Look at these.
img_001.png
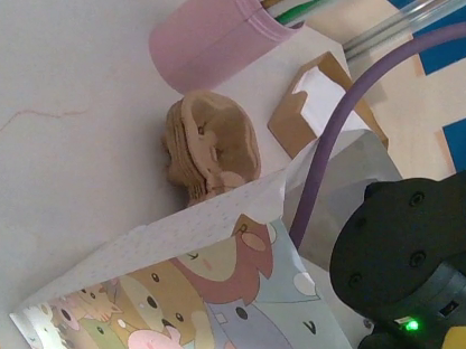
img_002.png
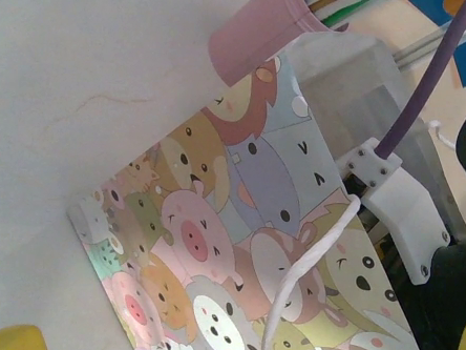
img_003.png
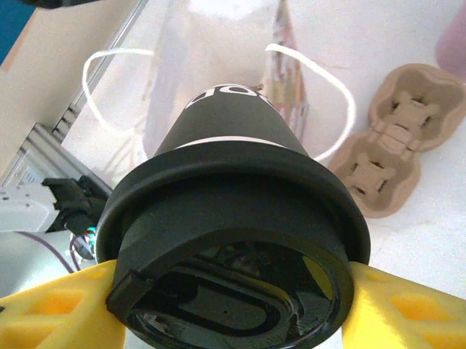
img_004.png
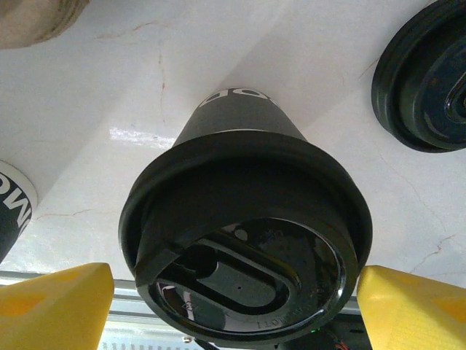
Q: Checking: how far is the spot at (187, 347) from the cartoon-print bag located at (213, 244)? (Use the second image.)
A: Measured point to point, the spot at (187, 347) and the cartoon-print bag located at (213, 244) are 10.9 cm apart.
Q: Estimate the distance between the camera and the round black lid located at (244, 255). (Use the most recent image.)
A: The round black lid located at (244, 255) appears at a camera distance of 8.1 cm.
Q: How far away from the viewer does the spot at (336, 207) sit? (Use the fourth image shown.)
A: The spot at (336, 207) sits 8.6 cm from the camera.
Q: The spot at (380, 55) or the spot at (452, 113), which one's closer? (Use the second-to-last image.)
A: Checking the spot at (452, 113) against the spot at (380, 55), the one with less depth is the spot at (452, 113).
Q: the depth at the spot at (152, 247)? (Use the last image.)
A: Measured from the camera, the spot at (152, 247) is 7.7 cm away.
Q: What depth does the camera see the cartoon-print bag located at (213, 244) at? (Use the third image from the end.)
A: Relative to the camera, the cartoon-print bag located at (213, 244) sits at a depth of 23.8 cm.
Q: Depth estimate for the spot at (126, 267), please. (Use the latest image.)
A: The z-distance from the camera to the spot at (126, 267) is 26.9 cm.
